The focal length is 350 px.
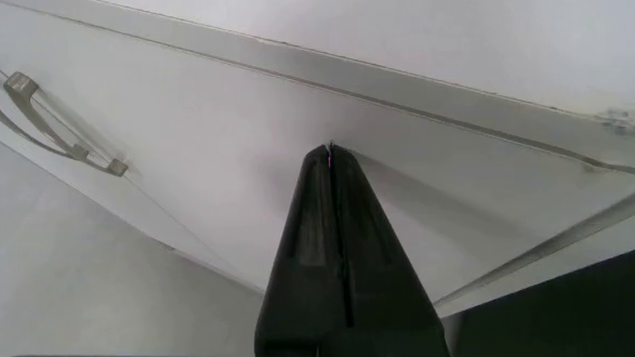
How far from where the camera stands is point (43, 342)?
74.2 cm

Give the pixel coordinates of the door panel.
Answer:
(209, 167)

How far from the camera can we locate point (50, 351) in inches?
29.10

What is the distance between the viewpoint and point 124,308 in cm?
79.4

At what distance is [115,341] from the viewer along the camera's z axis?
2.501ft

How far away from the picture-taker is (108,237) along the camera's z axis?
866mm

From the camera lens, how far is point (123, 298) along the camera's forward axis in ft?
2.635
